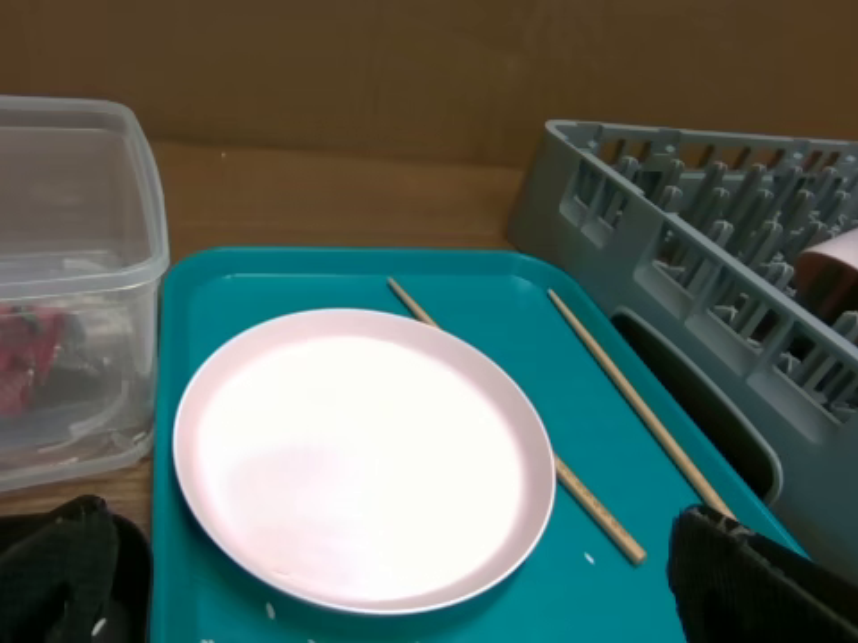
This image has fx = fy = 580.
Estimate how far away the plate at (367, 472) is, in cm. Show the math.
True size ≈ 17.9 cm
Opposite edges: (184, 396), (543, 527)
Size in pixels = √((543 − 184)² + (527 − 396)²) = 382 px
Distance from the camera = focal length × true size ÷ size in pixels = 580 × 17.9 ÷ 382 = 27.2 cm
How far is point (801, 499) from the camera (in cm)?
30.1
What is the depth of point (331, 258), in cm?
41.7
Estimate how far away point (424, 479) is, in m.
0.288
